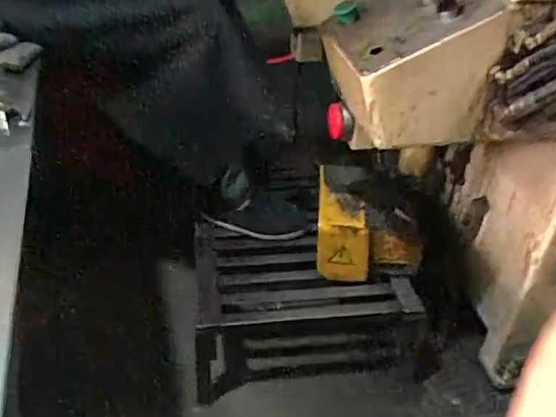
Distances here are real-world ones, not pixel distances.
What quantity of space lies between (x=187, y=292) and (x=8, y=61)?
570 millimetres

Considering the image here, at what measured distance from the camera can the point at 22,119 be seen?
798 mm

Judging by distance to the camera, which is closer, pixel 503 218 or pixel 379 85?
pixel 379 85

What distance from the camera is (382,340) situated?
128.0 cm

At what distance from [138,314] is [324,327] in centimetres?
41.3

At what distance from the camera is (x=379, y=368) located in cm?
130.0

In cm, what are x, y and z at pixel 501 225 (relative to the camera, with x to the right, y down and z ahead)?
(47.5, 3.7, 124.6)

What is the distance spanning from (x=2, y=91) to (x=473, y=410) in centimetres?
116.5

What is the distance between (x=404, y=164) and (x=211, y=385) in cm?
68.8

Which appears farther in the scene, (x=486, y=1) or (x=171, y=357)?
(x=171, y=357)

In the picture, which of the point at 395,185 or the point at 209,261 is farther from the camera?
the point at 395,185

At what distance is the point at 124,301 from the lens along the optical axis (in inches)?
47.10

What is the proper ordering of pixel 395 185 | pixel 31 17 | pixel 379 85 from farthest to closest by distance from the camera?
pixel 395 185 > pixel 31 17 > pixel 379 85

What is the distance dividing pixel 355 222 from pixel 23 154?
0.661 metres

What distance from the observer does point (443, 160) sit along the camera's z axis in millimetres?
1420

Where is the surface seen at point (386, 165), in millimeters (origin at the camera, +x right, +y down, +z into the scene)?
(259, -103, 1392)

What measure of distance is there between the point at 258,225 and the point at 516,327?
61.4cm

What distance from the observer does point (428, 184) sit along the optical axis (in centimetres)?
143.1

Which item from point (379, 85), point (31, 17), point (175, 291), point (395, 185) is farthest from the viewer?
point (395, 185)

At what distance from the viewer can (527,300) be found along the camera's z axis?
1.186m

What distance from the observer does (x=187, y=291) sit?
121.5 centimetres

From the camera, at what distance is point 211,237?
127.8cm

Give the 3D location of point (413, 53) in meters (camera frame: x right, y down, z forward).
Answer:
(0.187, -0.214, 0.810)
